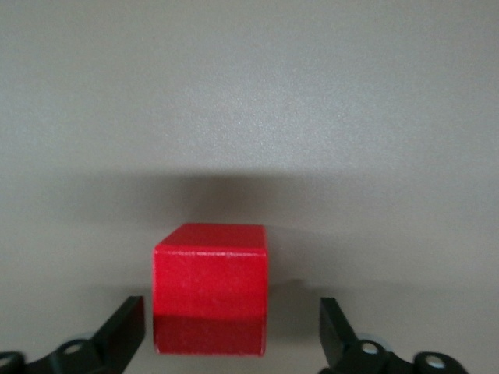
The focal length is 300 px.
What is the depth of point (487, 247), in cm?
17.0
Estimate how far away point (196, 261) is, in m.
0.121
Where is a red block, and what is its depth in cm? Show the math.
Location: (210, 272)
Edge pixels: (153, 288), (267, 290)
Span in pixels = sqrt((267 - 153)**2 + (290 - 288)**2) = 114 px
Real span ~ 4.6 cm
Depth = focal length * real span / span in pixels = 300 * 4.6 / 114 = 12.1 cm
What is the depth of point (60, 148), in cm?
16.6
